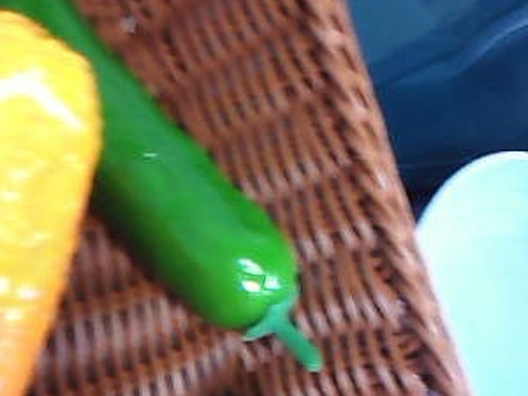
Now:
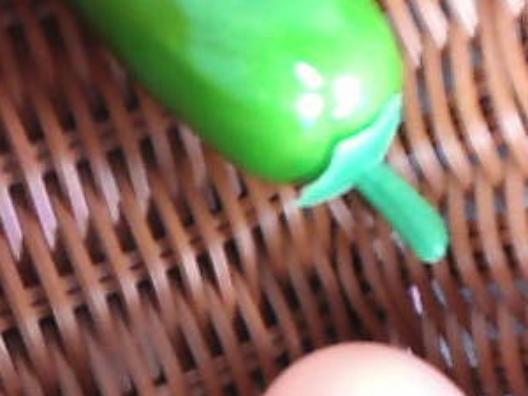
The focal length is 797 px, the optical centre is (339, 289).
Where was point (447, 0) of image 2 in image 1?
[316, 240]
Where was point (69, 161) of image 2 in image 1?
[98, 314]
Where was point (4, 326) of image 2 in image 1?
out of view
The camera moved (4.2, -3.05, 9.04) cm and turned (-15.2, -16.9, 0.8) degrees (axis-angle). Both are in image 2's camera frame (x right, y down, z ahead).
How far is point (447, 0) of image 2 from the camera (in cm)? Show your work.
Same point in image 1: (316, 240)
Lens distortion: small
Without the rotation = (316, 240) rotated by (15.2, 16.9, -0.8) degrees = (561, 10)
Parallax in x = 561 - 447 = 114 px
Pixels from centre = 561 - 339 = 222 px
Depth = (focal length × move right - pixels from centre × move ahead) / parallax = (797 × 4.2 - 222 × 9.04) / 114 = (3347.4 - 2006.88) / 114 = 1340.52 / 114 = 11.8 cm
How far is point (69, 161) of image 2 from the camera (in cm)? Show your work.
Same point in image 1: (98, 314)
Lens distortion: small
Without the rotation = (98, 314) rotated by (15.2, 16.9, -0.8) degrees = (337, 103)
Parallax in x = 337 - 69 = 268 px
Pixels from centre = 337 - 339 = -2 px
Depth = (focal length × move right - pixels from centre × move ahead) / parallax = (797 × 4.2 - (-2) × 9.04) / 268 = (3347.4 - (-18.08)) / 268 = 3365.48 / 268 = 12.6 cm
